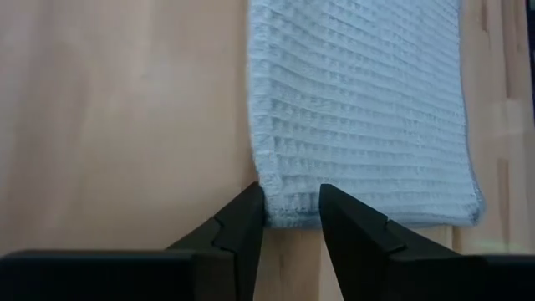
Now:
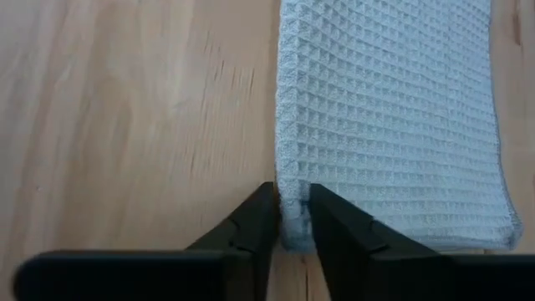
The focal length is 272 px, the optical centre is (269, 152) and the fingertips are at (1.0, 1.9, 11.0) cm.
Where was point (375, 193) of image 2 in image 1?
[349, 171]
